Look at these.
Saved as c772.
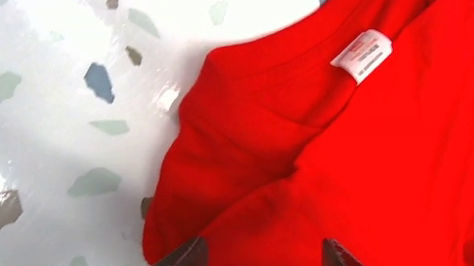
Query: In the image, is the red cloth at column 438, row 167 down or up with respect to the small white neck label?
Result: Down.
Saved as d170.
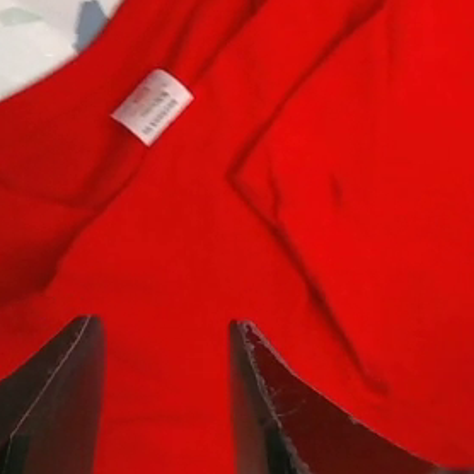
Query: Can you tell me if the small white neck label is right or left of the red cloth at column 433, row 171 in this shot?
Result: Left.
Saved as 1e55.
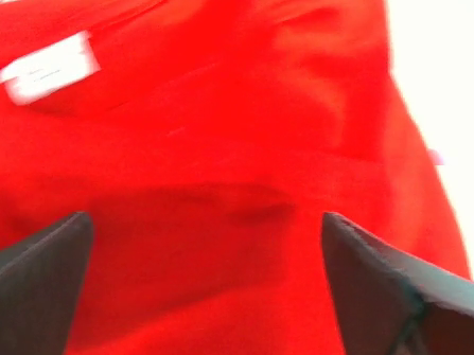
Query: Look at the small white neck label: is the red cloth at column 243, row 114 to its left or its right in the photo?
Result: Right.
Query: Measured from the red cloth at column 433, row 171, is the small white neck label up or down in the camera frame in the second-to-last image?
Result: Up.
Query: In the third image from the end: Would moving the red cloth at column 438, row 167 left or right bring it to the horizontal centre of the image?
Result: Left.
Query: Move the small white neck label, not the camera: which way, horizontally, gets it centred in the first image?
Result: Left.
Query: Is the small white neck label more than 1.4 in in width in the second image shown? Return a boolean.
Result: False
